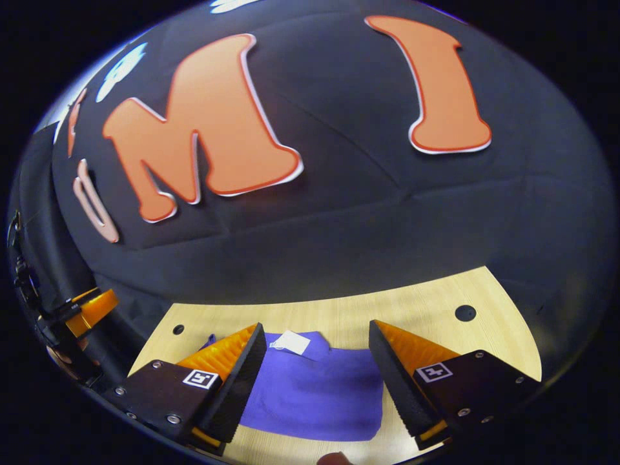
<question>What's the depth of point (x=146, y=148) in this frame? Use centimetres.</question>
<answer>25</answer>
<question>Let me know the depth of the purple garment seen at (x=314, y=391). Use centimetres.</question>
<answer>28</answer>
<question>Estimate depth: the worktop seen at (x=347, y=313). Use centimetres.</question>
<answer>48</answer>
<question>Depth estimate for point (x=267, y=155), please. Use centimetres.</question>
<answer>26</answer>
